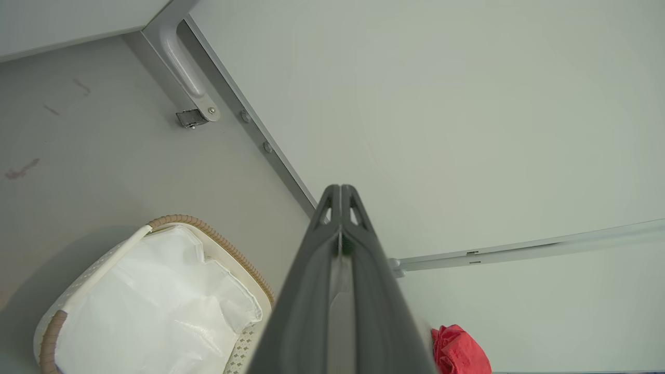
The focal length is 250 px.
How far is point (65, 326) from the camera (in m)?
0.260
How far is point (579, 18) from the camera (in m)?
0.398
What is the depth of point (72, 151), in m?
0.376
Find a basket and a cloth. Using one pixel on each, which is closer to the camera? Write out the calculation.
Basket: pixel (218, 248), depth: about 41.0 cm
Cloth: pixel (460, 359), depth: about 52.6 cm
Comparison: 41.0 < 52.6
Answer: basket
